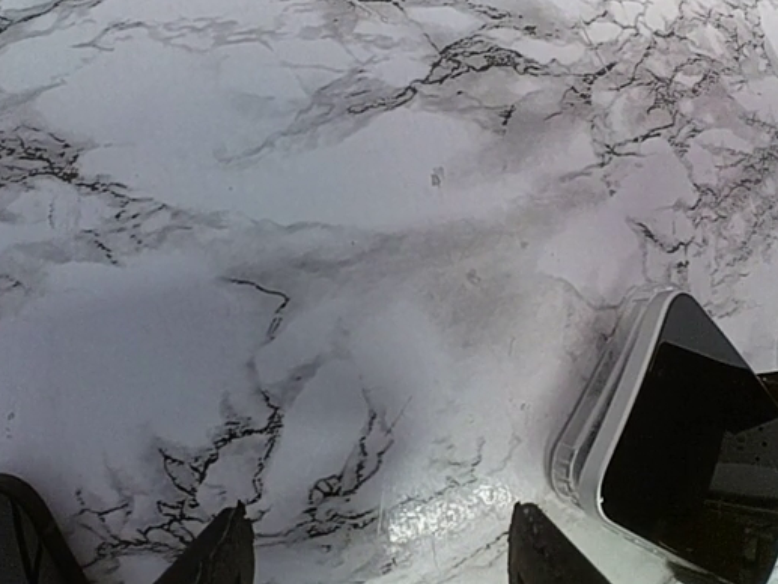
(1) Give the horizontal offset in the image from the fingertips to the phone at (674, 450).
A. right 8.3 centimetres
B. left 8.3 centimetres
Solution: A
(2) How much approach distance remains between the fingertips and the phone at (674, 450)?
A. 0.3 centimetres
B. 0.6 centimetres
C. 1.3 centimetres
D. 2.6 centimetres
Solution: D
